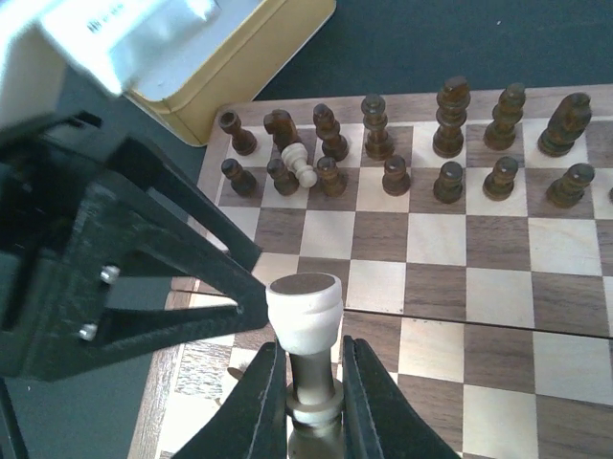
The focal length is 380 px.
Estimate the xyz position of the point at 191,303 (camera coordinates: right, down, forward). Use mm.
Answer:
(-68, 45, 230)

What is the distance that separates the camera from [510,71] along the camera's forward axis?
0.842 ft

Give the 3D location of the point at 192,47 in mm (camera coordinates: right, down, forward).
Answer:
(-105, -176, 357)

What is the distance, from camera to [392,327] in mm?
195

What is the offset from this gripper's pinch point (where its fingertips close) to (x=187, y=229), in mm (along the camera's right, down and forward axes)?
(-39, -34, 23)

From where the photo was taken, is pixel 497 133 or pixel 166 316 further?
pixel 497 133

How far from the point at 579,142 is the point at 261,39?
8.60 inches

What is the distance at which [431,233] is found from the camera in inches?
8.14

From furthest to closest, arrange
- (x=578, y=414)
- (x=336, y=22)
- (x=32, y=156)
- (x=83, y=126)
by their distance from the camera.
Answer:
1. (x=336, y=22)
2. (x=578, y=414)
3. (x=83, y=126)
4. (x=32, y=156)

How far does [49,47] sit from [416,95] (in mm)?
204

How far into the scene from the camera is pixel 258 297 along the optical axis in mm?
141

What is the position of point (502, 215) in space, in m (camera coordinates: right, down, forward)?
(0.107, -0.008, 0.200)

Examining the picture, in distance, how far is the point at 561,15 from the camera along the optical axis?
0.262 metres

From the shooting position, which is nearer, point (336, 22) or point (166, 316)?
point (166, 316)

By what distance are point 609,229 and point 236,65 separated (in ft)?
0.826

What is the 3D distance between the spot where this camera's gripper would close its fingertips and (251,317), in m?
0.053

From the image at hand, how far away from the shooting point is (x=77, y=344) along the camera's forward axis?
0.111m

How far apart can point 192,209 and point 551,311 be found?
0.578 ft

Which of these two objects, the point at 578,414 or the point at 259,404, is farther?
the point at 578,414

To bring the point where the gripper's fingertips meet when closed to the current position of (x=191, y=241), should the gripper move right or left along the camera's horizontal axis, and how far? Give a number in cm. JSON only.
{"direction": "left", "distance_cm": 3.8}

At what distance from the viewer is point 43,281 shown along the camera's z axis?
3.94 inches

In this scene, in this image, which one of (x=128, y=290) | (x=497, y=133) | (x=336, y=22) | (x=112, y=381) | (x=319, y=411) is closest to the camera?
(x=319, y=411)

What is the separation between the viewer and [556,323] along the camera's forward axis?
0.578 ft

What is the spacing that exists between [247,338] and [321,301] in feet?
0.468

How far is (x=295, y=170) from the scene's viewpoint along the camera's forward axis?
0.233m

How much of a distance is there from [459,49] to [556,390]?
0.761ft

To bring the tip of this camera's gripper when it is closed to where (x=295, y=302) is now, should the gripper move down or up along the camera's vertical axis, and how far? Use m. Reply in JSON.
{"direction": "up", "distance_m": 0.018}
